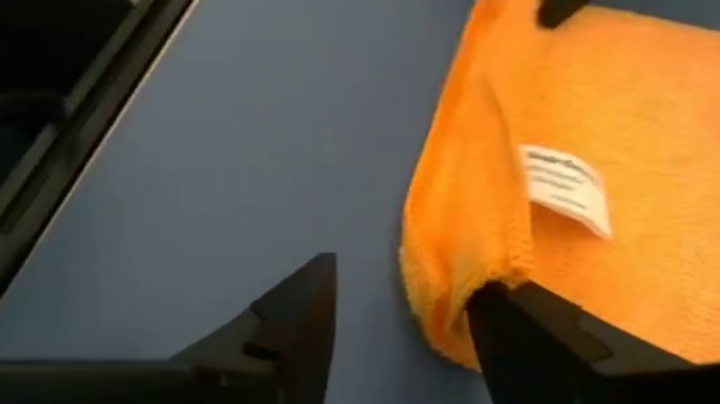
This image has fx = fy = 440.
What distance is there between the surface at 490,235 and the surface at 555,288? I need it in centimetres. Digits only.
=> 3.8
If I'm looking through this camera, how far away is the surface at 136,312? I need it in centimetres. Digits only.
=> 11.8
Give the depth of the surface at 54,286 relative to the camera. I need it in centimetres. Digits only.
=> 12.0
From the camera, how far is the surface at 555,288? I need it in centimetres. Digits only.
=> 12.9
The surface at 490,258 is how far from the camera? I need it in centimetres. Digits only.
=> 9.9
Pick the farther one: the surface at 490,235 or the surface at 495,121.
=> surface at 495,121
